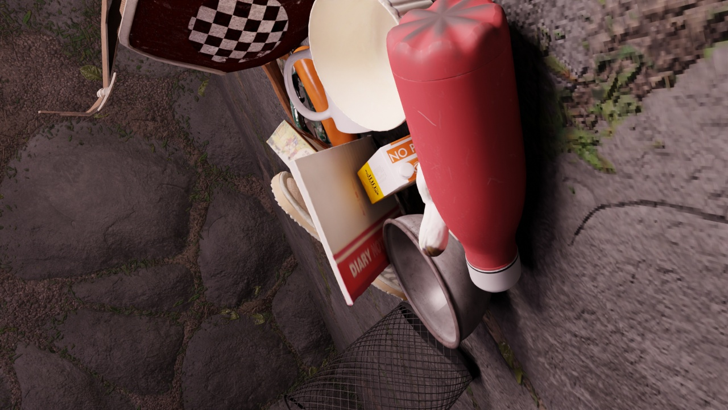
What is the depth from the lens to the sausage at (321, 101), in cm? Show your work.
Edges: (296, 49), (347, 142)
True size parallel to the image plane: about 14.9 cm
Apparent size = sqrt((347 - 296)^2 + (142 - 49)^2) = 106 px
Focal length: about 520 px
Distance from the camera = focal length * true size / apparent size = 520 * 14.9 / 106 = 73.1 cm
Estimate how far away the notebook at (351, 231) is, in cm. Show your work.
Edges: (291, 160), (353, 304)
True size parallel to the image plane: about 17.6 cm
Apparent size = sqrt((353 - 291)^2 + (304 - 160)^2) = 157 px
Distance from the camera = focal length * true size / apparent size = 520 * 17.6 / 157 = 58.3 cm
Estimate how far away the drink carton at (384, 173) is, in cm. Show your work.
Edges: (360, 181), (416, 154)
True size parallel to the image plane: about 6.4 cm
Apparent size = sqrt((416 - 360)^2 + (181 - 154)^2) = 62 px
Distance from the camera = focal length * true size / apparent size = 520 * 6.4 / 62 = 53.7 cm
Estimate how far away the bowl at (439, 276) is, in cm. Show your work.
Edges: (387, 219), (459, 344)
True size parallel to the image plane: about 14.9 cm
Apparent size = sqrt((459 - 387)^2 + (344 - 219)^2) = 144 px
Distance from the camera = focal length * true size / apparent size = 520 * 14.9 / 144 = 53.8 cm
